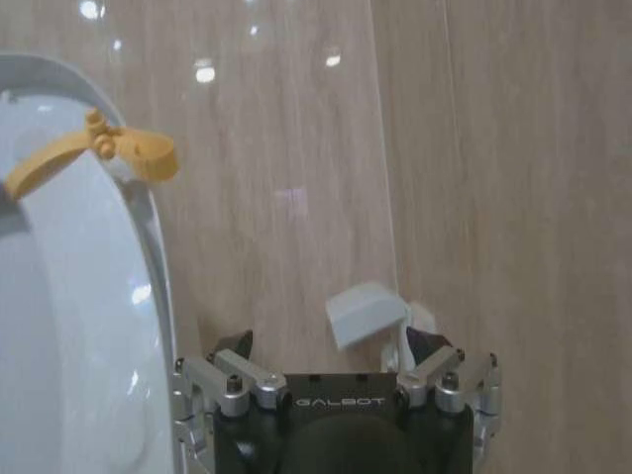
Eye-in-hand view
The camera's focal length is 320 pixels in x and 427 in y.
Does the spot at (580, 138) appear closer to the camera than the spot at (215, 318) in this picture? Reply YES or NO.
YES
what depth is the spot at (311, 55) at
Measure in centimeters. No need to be exact.
About 62 centimeters from the camera.
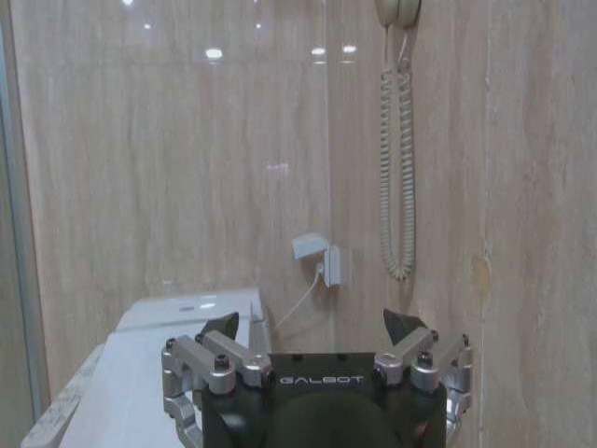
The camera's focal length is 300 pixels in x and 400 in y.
Does the spot at (95, 26) appear closer to the camera than the spot at (532, 173) in this picture? Reply YES or NO.
NO
what depth is the spot at (124, 207) at
Measure in centimeters. No need to be exact.
About 102 centimeters from the camera.
